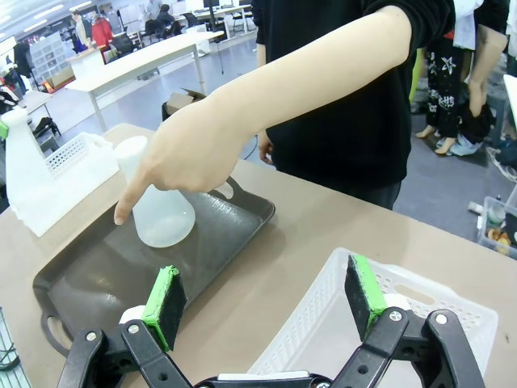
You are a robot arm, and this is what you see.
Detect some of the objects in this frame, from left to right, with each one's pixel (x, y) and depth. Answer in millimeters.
1. white table: [32, 100]; 1739 mm
2. clear plastic bin: [40, 61]; 4443 mm
3. white plastic basket: [63, 170]; 700 mm
4. cardboard box: [67, 73]; 4821 mm
5. dark brown tray: [107, 271]; 440 mm
6. white table: [126, 69]; 1600 mm
7. translucent white bottle: [162, 218]; 428 mm
8. cardboard box: [177, 100]; 2228 mm
9. black office chair: [192, 21]; 3888 mm
10. white table: [222, 12]; 4020 mm
11. white plastic basket: [320, 336]; 327 mm
12. clear plastic bin: [483, 240]; 1151 mm

